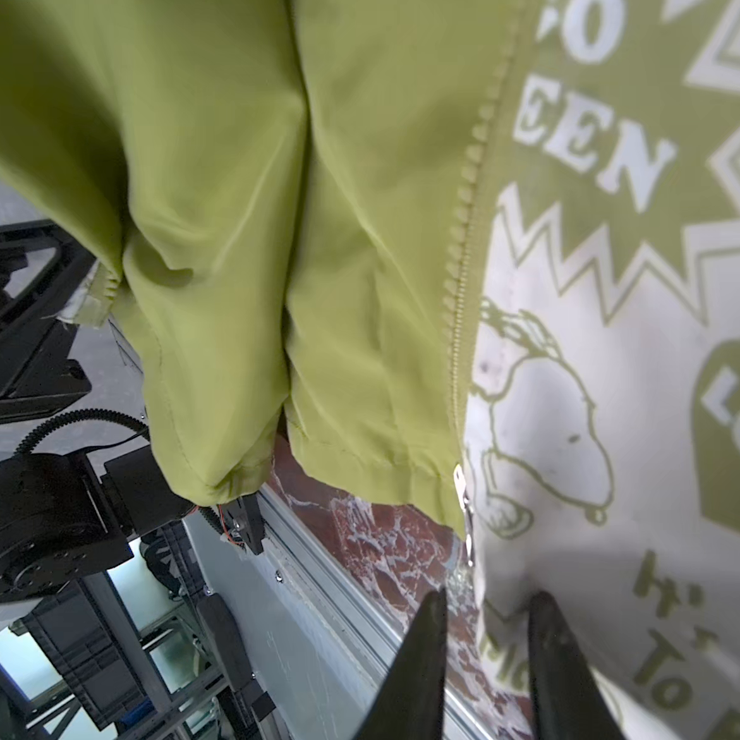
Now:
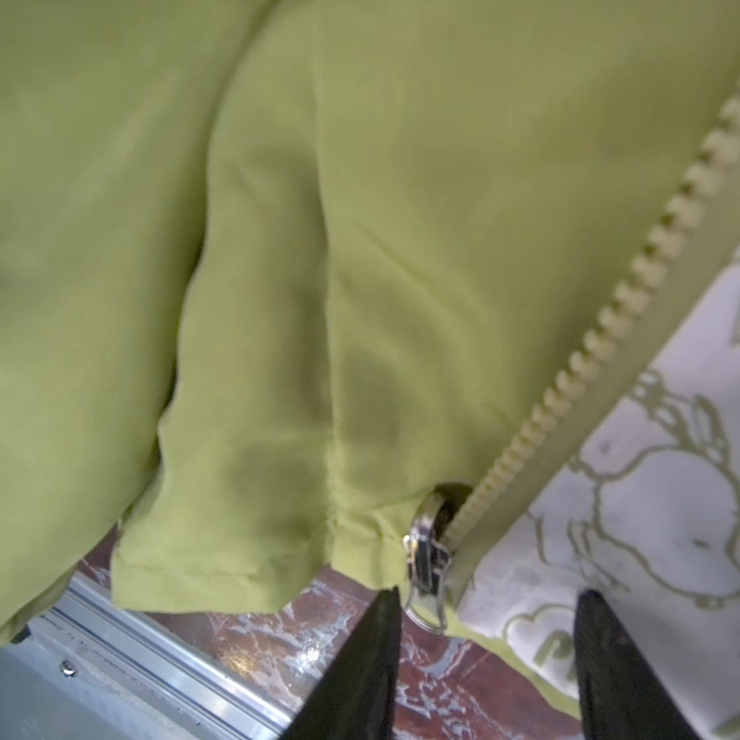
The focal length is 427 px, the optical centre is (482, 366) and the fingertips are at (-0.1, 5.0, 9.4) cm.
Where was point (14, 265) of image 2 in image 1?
[215, 267]
